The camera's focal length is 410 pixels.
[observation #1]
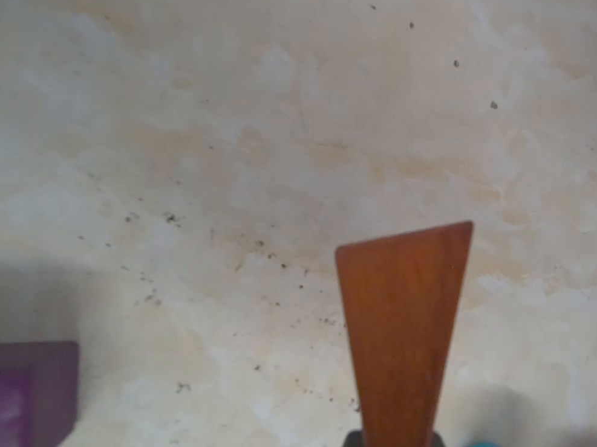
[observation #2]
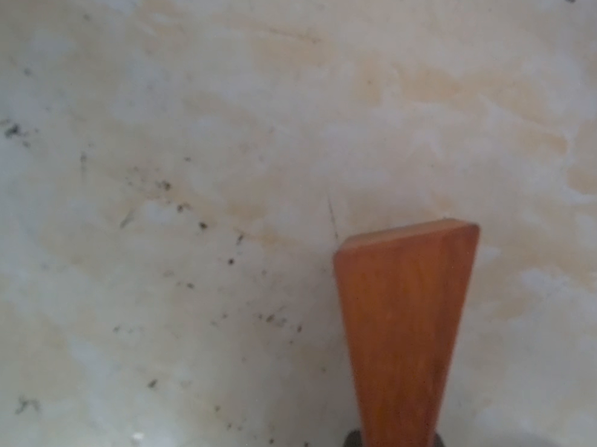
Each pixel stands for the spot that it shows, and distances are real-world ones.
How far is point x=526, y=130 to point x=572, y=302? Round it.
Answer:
4 centimetres
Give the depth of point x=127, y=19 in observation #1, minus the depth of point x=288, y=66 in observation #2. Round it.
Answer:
5 centimetres
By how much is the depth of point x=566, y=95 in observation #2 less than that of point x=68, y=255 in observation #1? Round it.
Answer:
5 centimetres
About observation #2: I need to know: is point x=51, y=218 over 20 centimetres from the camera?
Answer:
nope
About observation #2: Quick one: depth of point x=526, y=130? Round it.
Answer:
9 centimetres
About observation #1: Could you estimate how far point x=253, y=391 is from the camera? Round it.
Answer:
15 centimetres
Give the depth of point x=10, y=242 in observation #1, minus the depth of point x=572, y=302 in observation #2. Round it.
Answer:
5 centimetres
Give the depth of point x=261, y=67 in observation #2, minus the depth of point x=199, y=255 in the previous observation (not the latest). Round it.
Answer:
-6 centimetres
